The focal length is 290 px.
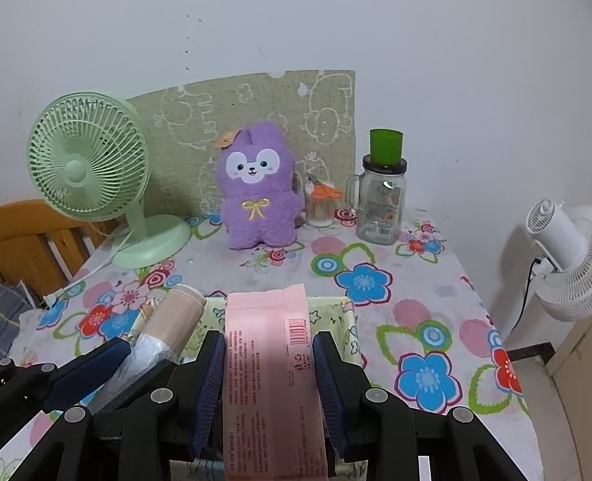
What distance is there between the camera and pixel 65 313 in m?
0.37

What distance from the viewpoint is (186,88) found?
479mm

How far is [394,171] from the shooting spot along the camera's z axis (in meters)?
0.42

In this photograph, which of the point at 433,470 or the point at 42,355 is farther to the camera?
the point at 42,355

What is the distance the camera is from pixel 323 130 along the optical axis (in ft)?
1.74

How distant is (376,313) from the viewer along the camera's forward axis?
1.189ft

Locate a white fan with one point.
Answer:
[576, 259]

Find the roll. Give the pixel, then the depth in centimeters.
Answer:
(171, 325), 13.0 centimeters

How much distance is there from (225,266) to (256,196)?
12.4 cm

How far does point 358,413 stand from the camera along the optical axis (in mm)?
70

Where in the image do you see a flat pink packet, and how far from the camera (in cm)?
[271,383], 10.6 cm

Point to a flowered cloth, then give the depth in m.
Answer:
(414, 302), 0.374 m

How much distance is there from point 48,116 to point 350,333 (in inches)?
18.42

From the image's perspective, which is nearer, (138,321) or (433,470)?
(433,470)

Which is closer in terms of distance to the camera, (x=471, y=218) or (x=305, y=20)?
(x=305, y=20)

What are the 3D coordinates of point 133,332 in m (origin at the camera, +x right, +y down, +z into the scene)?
(-0.144, 0.080, 0.222)

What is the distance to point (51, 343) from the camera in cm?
31.3

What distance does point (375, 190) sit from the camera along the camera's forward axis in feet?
1.47

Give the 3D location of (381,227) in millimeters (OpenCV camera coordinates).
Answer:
(140, -22, 469)

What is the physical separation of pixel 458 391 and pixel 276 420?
26.1cm

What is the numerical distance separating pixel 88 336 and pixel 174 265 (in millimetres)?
194
